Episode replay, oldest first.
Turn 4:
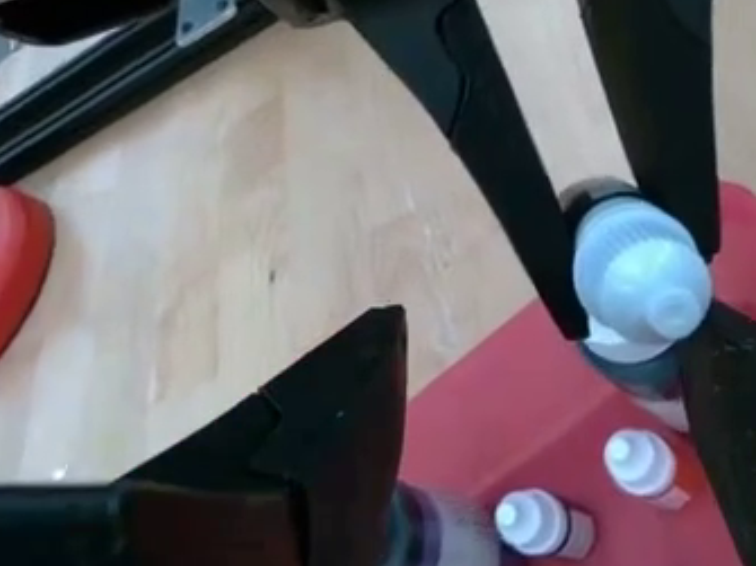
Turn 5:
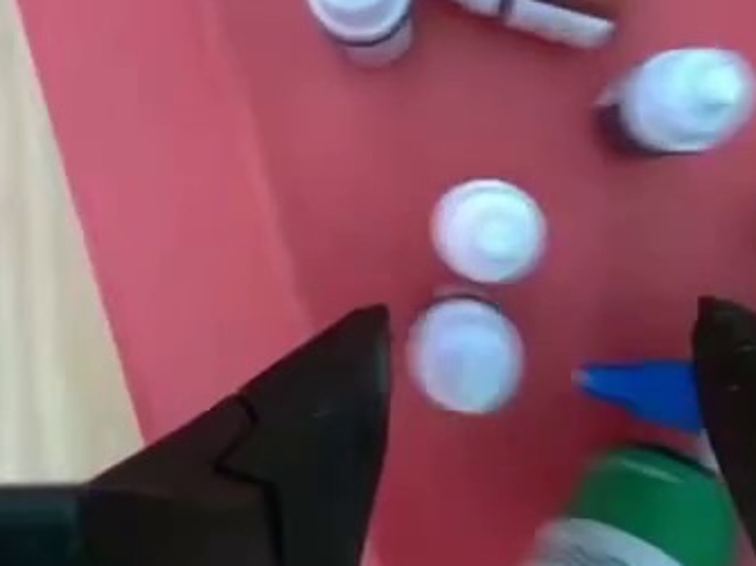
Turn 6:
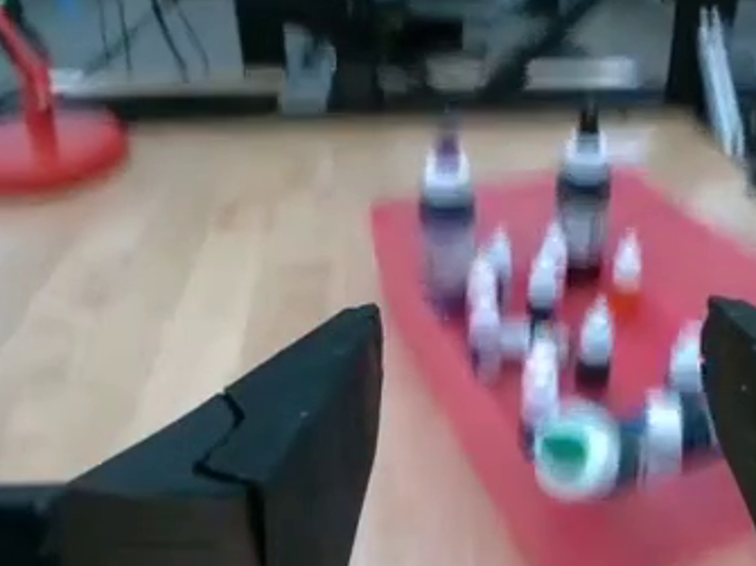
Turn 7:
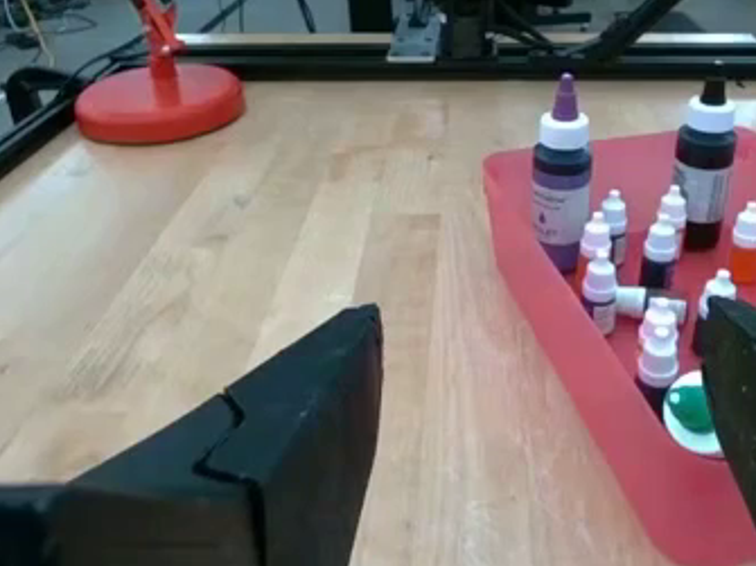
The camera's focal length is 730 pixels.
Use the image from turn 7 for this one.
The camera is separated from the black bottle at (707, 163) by 446 mm.
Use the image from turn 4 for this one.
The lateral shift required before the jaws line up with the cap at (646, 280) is 12 mm to the right.
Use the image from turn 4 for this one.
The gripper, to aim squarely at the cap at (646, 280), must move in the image up.
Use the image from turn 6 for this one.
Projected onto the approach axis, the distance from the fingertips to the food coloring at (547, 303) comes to 293 mm.
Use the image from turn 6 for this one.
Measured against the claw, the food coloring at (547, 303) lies right.
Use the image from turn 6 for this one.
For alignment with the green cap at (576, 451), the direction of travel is right.
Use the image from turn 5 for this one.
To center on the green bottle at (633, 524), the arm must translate right.
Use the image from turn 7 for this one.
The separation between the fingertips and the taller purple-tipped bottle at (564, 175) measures 315 mm.
